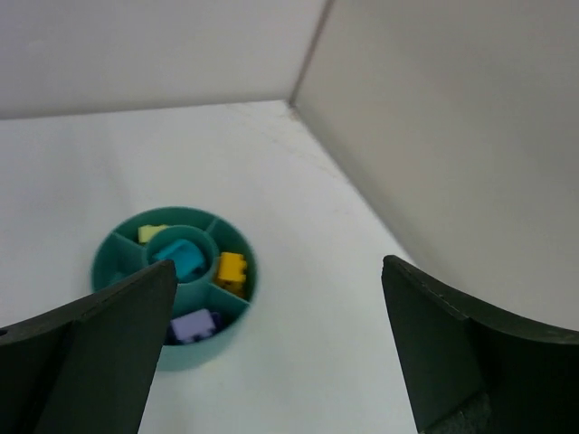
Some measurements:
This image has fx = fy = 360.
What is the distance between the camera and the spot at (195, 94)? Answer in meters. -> Roughly 0.653 meters.
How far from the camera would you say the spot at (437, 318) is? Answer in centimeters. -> Close to 9.3 centimeters.
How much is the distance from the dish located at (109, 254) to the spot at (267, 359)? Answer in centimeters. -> About 20.0 centimeters.
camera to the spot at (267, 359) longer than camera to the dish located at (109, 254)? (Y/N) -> Y.
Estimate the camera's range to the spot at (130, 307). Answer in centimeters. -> Estimated at 10.7 centimeters.
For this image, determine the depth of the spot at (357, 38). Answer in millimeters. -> It's 566 millimeters away.
